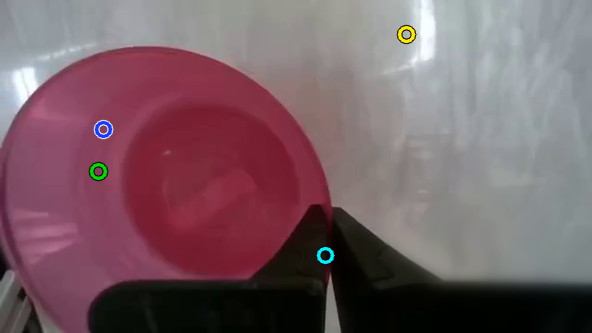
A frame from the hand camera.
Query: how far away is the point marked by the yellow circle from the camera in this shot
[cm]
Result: approx. 12.4 centimetres
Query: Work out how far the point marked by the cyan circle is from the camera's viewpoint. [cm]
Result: approx. 7.1 centimetres
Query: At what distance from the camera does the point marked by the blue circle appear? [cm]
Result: approx. 13.5 centimetres
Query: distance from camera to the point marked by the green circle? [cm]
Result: approx. 13.8 centimetres
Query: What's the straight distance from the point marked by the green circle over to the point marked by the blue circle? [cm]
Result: approx. 1.9 centimetres
